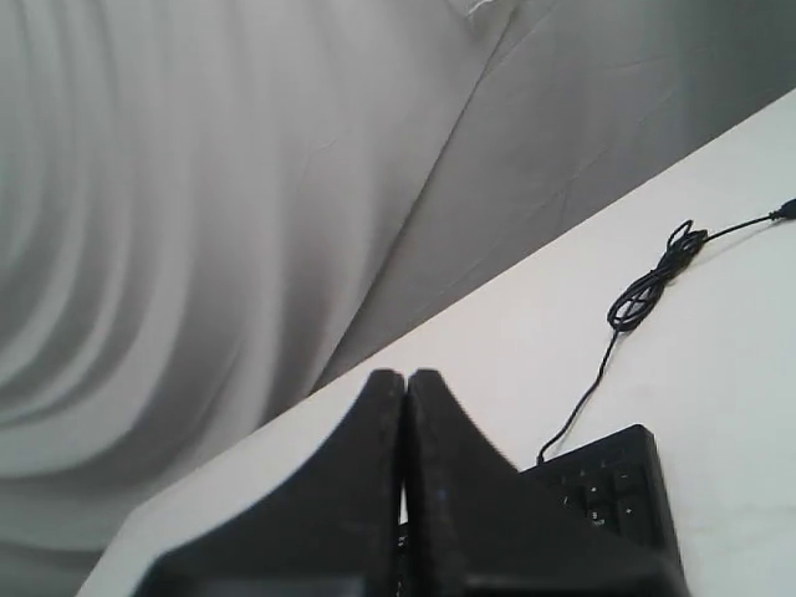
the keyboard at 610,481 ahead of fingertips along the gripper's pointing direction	166 mm
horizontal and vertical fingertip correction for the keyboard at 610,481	113 mm to the right, then 143 mm down
